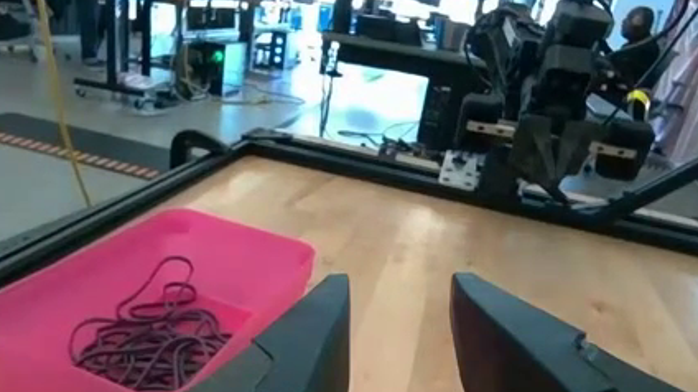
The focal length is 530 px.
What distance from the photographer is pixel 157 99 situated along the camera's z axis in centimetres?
378.8

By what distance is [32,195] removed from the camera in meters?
2.321

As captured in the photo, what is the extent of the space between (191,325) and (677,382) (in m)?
0.379

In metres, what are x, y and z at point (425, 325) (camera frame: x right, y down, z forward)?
(0.063, 0.106, 0.433)

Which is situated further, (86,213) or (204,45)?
(204,45)

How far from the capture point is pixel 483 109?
54.5cm

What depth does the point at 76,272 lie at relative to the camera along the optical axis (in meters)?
0.333

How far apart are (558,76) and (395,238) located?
23.2cm

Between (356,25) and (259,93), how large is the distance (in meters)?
3.404

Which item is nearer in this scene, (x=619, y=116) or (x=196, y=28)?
(x=619, y=116)

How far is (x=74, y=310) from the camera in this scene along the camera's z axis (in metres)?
0.338

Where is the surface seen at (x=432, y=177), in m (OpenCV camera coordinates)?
(0.119, -0.027, 0.768)

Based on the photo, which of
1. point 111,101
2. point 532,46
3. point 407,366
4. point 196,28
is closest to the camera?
point 407,366

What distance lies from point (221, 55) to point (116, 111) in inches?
40.47

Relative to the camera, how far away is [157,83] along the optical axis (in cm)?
386.5

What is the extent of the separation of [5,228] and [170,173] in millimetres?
1781

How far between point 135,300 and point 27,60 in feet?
17.416

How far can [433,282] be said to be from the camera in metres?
0.504

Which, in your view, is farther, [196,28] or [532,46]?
[196,28]

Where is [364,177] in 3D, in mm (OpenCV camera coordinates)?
(22, -26, 758)

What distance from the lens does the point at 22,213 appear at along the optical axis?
2.151 metres

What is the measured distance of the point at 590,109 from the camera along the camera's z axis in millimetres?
546

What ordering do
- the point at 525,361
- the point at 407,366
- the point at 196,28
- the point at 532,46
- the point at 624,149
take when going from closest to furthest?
1. the point at 525,361
2. the point at 407,366
3. the point at 624,149
4. the point at 532,46
5. the point at 196,28
